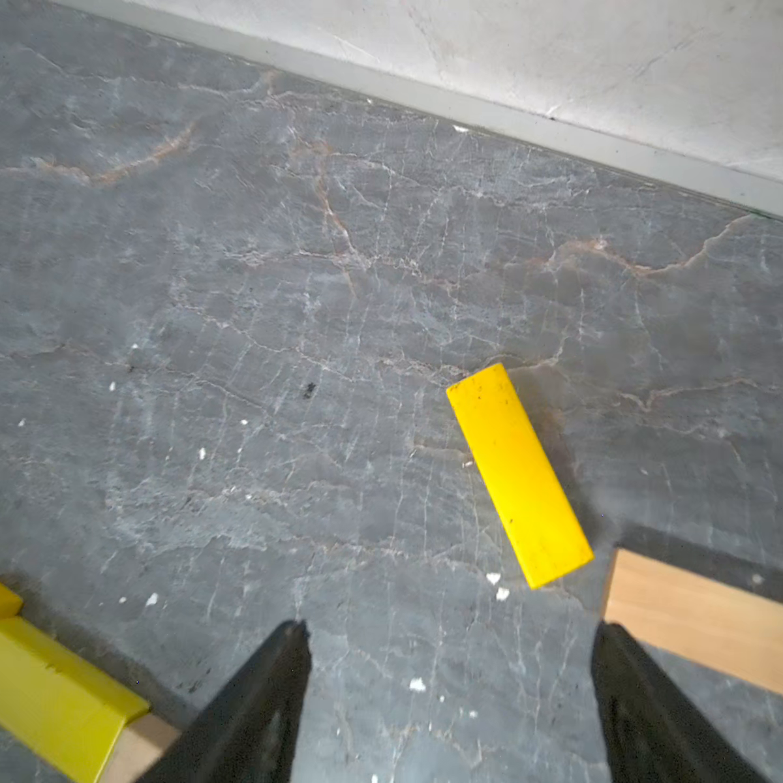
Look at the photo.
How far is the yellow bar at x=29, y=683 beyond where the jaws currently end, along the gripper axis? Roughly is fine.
around 0.06 m

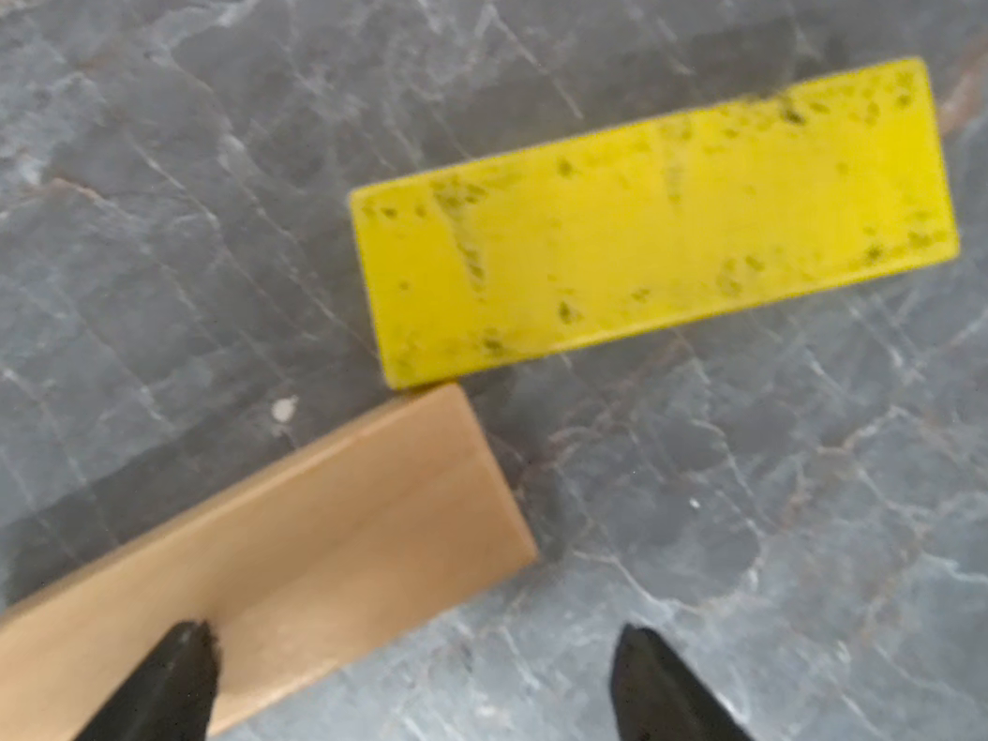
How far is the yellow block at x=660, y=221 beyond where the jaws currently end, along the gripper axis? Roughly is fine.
around 0.03 m

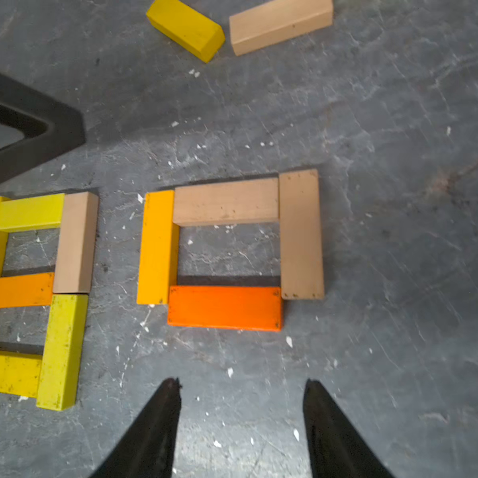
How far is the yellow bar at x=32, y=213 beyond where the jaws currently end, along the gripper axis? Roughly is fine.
around 0.19 m

